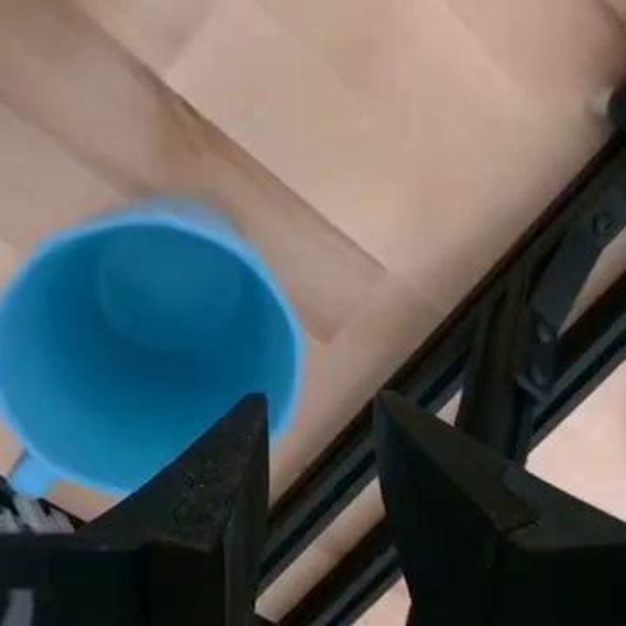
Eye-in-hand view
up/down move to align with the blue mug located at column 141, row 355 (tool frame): 47 millimetres down.
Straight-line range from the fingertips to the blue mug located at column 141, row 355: 153 millimetres.
